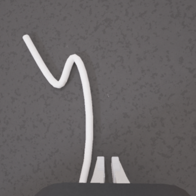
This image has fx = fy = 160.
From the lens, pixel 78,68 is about 17cm away.
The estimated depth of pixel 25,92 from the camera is 18cm.
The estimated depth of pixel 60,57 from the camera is 18cm.
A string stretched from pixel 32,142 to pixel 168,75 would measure 15cm.
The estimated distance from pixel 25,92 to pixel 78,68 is 6cm.
